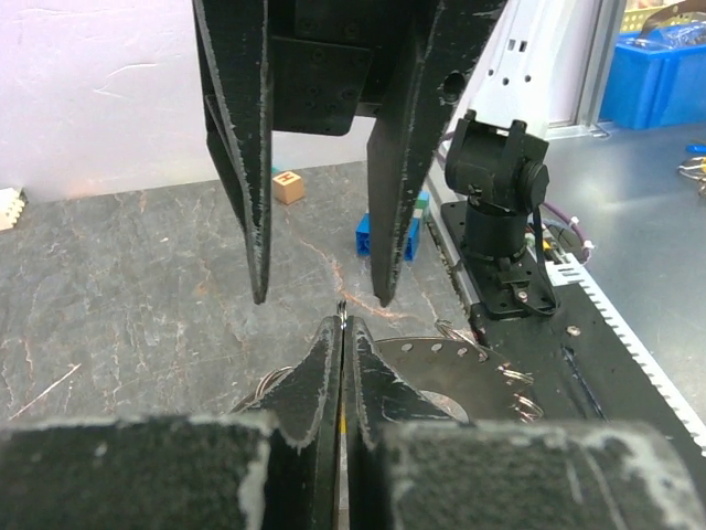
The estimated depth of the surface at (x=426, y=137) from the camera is 15 cm.
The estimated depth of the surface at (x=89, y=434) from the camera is 3 cm.
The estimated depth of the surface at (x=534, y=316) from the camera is 44 cm.
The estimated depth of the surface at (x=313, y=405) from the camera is 8 cm.
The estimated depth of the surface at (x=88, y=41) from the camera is 63 cm.
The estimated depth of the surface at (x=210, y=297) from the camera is 50 cm.
